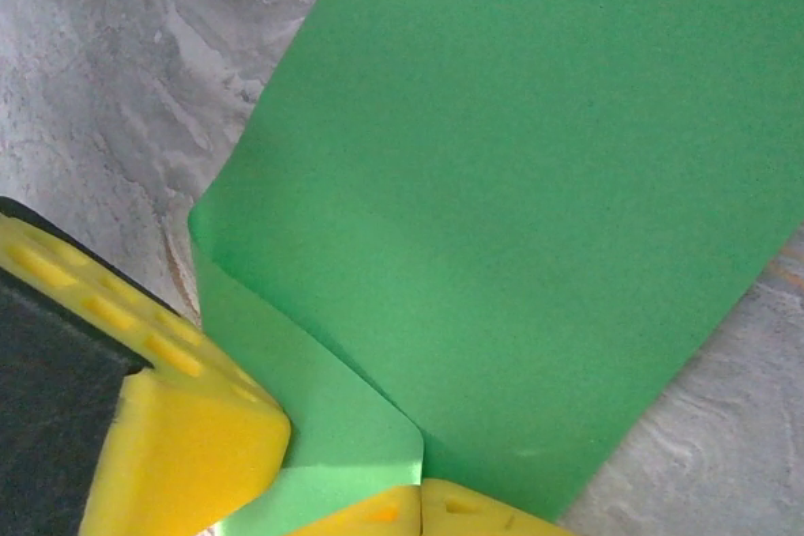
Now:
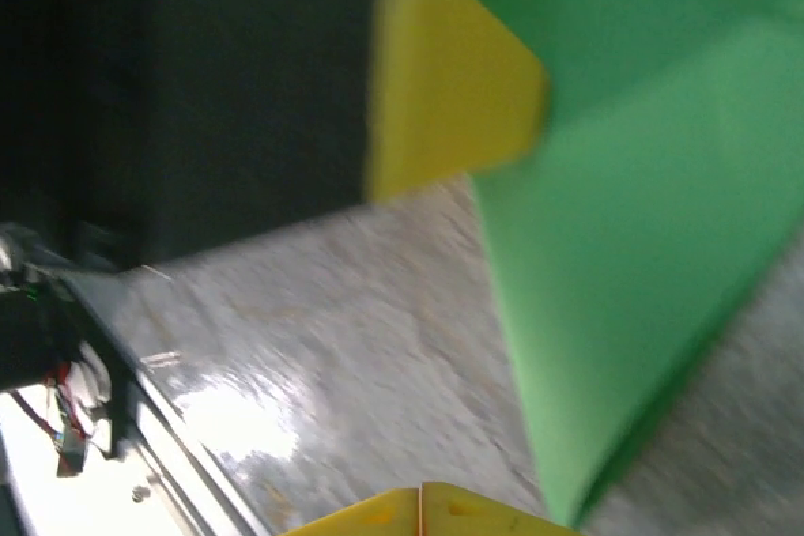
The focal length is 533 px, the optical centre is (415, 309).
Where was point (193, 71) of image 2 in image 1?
out of view
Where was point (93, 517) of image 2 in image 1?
out of view
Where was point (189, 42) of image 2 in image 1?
out of view
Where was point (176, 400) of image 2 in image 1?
out of view
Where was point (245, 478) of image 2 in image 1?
out of view
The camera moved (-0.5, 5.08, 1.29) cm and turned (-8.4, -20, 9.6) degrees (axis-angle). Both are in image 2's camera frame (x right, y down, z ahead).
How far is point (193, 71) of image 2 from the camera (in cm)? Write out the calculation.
Same point in image 1: out of view, so can't triangulate
Depth by eye ~ 7.1 cm
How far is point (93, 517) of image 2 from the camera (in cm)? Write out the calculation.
Same point in image 1: out of view, so can't triangulate
Depth by eye ~ 39.8 cm
